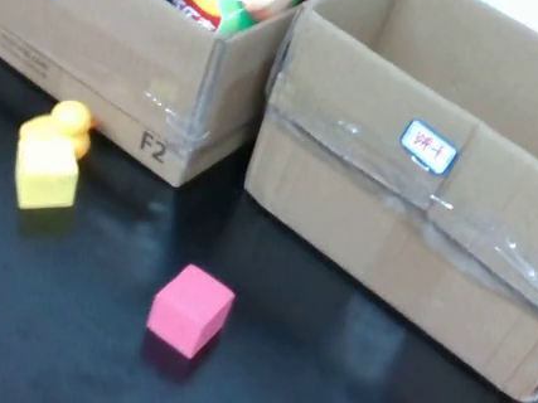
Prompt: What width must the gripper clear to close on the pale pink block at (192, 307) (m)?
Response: 0.045 m

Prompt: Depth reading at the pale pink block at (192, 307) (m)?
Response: 0.470 m

